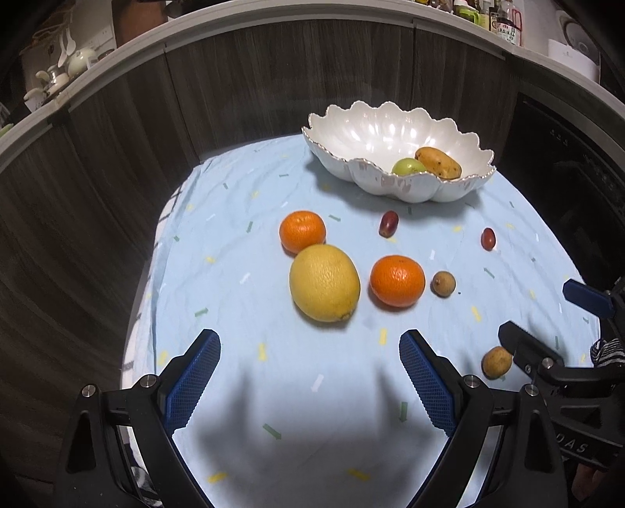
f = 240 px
The breadth of the big yellow fruit at (324, 283) is about 5.2 cm.
Measured from the camera, the white scalloped bowl at (359, 143) is 37.2 cm away.
The green round fruit at (406, 166) lies at a distance from the white scalloped bowl at (359, 143) of about 15.7 cm.
Given the green round fruit at (406, 166) and the orange at (398, 279), the farther one from the lens is the green round fruit.
